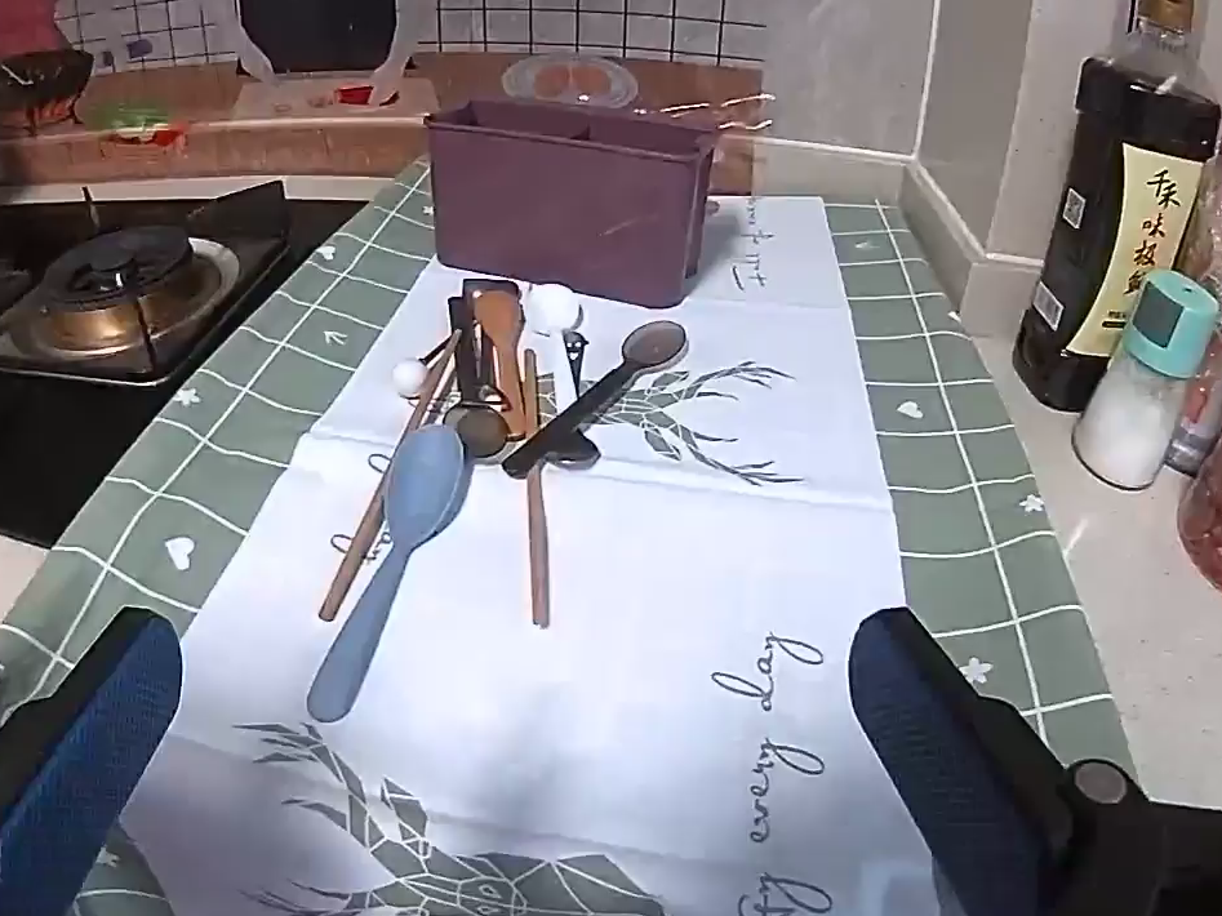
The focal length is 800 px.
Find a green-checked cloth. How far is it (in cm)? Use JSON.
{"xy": [981, 555], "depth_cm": 31.6}
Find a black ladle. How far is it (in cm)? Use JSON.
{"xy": [651, 346], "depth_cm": 46.6}
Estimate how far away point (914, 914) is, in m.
0.19
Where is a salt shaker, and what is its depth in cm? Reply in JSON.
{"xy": [1132, 416], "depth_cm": 34.0}
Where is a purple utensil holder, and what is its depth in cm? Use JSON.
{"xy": [551, 194], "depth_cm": 50.0}
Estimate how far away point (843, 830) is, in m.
0.22
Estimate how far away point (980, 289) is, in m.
0.47
